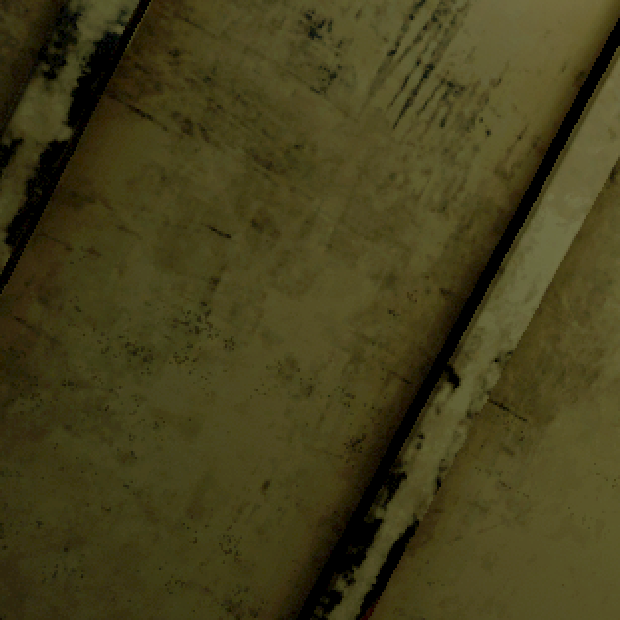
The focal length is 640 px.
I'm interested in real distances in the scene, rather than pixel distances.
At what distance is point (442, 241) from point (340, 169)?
12.4 inches

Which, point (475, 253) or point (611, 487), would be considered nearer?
point (475, 253)

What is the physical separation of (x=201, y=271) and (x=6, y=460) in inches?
25.7

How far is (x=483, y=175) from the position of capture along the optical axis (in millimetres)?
1552

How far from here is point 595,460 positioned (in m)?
1.75

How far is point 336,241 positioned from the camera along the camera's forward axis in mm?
1561

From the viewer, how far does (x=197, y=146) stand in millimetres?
1483

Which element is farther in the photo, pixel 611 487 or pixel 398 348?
pixel 611 487

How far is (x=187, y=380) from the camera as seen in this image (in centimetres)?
161

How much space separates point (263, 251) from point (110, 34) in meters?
0.60

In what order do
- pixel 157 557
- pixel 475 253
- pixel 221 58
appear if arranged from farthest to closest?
pixel 157 557 → pixel 475 253 → pixel 221 58

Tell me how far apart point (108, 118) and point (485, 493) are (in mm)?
1350

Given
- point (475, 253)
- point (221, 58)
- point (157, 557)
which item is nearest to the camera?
point (221, 58)

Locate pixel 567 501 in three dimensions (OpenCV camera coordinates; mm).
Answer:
(698, 505, 1769)

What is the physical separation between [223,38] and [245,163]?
0.97 ft

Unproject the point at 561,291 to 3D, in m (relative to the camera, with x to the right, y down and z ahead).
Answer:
(0.66, -0.06, 1.64)

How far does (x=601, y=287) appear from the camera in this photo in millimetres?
1642

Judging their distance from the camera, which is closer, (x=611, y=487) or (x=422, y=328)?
(x=422, y=328)

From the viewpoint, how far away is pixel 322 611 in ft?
5.53

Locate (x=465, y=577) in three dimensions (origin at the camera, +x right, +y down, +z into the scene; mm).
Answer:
(422, 702, 1791)

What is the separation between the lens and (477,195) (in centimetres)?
156

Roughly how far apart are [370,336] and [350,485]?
1.29 feet

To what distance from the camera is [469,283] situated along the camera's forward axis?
161 cm
